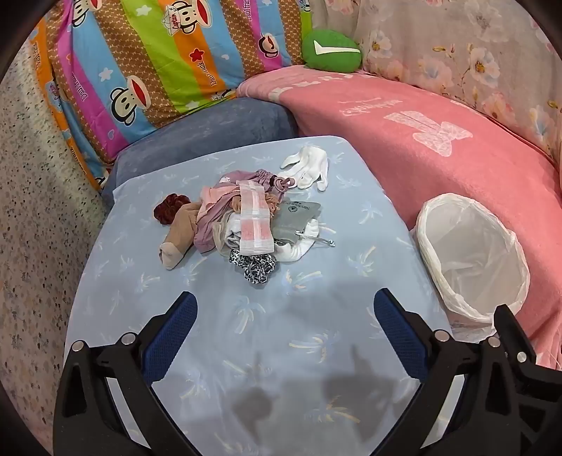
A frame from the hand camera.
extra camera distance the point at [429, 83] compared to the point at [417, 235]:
16 inches
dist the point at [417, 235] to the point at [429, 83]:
38 inches
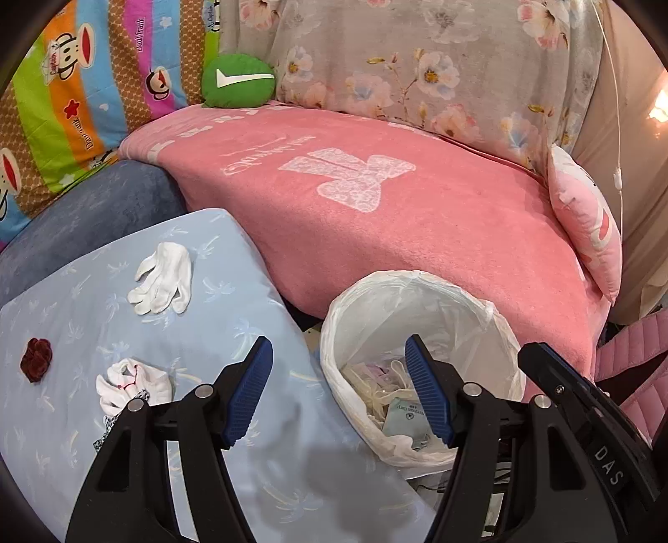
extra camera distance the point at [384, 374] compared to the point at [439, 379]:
13 inches
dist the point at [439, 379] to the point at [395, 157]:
23 inches
